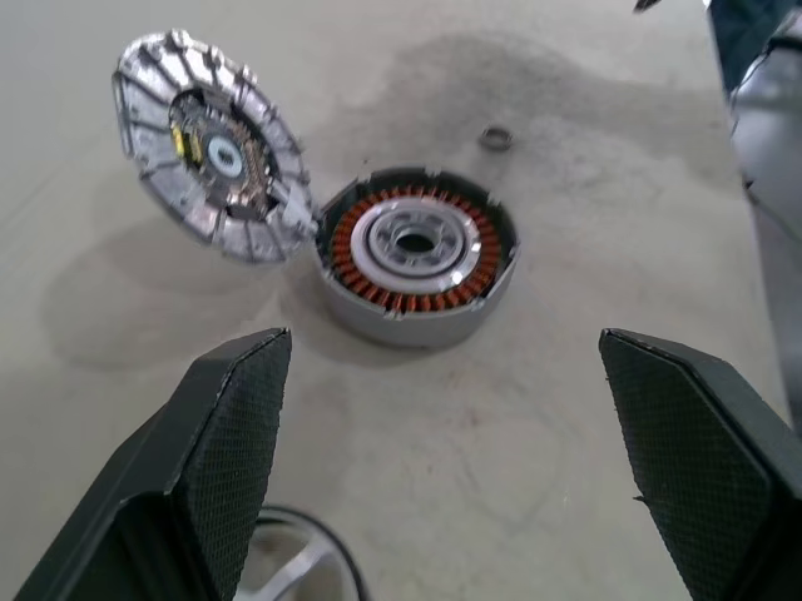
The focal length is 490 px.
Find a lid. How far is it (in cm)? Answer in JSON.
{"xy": [213, 149], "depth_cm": 18.9}
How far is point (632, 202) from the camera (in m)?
0.28
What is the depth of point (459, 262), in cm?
21.8
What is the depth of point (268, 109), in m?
0.22
